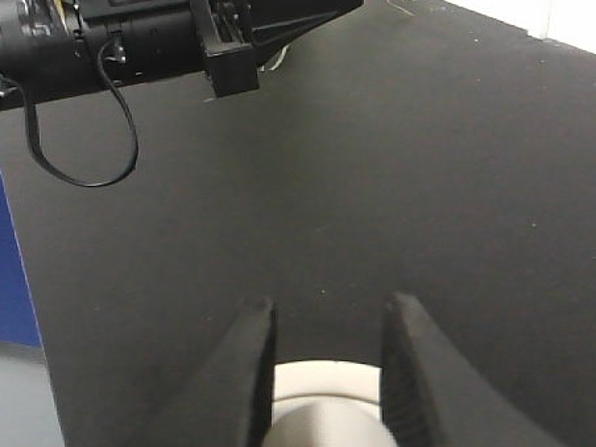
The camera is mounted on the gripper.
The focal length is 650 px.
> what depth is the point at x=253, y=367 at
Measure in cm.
9.7 cm
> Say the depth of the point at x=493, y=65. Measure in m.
0.886 m
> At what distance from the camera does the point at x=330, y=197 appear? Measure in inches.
25.0 in
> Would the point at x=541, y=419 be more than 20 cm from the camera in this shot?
yes
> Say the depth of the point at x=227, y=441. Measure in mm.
79 mm
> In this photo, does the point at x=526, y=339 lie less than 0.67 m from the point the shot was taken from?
yes
